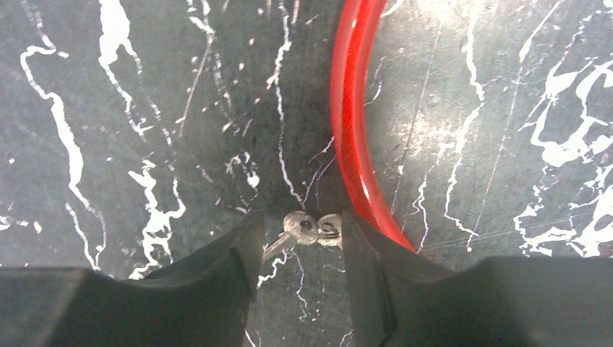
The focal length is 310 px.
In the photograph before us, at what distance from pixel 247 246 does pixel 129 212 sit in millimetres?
101

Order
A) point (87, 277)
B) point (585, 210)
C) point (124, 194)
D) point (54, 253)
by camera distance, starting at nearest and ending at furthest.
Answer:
point (87, 277) < point (585, 210) < point (124, 194) < point (54, 253)

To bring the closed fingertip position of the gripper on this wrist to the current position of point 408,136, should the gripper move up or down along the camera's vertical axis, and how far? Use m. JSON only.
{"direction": "up", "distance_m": 0.035}

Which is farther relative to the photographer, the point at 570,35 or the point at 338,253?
the point at 338,253

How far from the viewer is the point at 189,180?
0.16 m

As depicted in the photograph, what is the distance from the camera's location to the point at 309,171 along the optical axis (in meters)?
0.15

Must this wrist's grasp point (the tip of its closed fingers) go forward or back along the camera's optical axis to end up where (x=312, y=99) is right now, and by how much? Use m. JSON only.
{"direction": "back", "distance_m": 0.019}

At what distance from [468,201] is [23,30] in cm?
20.6

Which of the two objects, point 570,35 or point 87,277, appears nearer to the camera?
point 87,277

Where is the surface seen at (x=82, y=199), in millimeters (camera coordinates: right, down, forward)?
(-123, 13, 170)

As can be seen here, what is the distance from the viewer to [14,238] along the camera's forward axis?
0.19 metres

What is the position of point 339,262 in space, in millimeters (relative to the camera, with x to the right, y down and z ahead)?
(18, 47, 171)

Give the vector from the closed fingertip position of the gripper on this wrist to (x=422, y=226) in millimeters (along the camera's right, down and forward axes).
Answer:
(65, 7, 5)

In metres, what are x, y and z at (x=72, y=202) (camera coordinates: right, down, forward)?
(-0.129, 0.014, 0.171)

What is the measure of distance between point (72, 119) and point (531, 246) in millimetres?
230

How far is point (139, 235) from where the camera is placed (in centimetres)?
17.8

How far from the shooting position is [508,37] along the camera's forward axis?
0.11 metres

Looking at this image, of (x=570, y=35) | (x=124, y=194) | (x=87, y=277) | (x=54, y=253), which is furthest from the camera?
(x=54, y=253)

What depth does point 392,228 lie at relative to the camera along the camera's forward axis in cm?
14.9

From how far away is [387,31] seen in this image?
0.378ft

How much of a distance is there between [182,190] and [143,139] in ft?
0.10

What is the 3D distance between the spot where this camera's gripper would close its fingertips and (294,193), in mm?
10

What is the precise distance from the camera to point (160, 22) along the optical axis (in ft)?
0.40

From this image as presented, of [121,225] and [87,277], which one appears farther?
[121,225]

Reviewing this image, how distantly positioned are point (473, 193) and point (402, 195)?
32 millimetres

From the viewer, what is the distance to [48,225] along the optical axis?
0.18m

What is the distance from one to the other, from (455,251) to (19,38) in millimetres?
221
